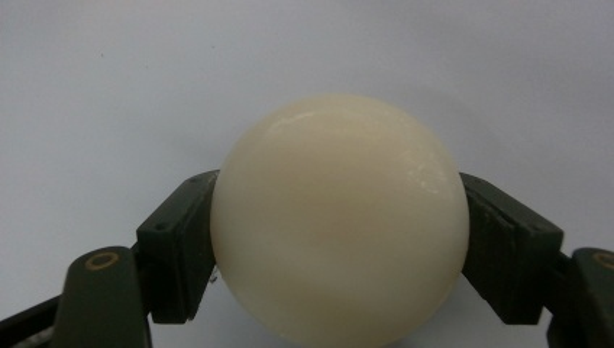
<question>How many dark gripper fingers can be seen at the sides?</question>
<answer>There are two dark gripper fingers, one on each side.</answer>
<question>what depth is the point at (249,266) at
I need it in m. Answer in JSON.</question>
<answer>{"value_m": 0.080}</answer>
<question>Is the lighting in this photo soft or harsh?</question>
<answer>The lighting is soft, with only faint shadows on the pale background.</answer>
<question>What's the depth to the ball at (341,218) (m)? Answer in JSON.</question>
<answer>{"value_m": 0.075}</answer>
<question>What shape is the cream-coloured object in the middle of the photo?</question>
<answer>It is round, like a ball.</answer>
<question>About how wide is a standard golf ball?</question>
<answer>A standard golf ball is about 4.3 centimetres wide.</answer>
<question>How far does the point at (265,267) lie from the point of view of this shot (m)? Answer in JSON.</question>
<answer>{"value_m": 0.079}</answer>
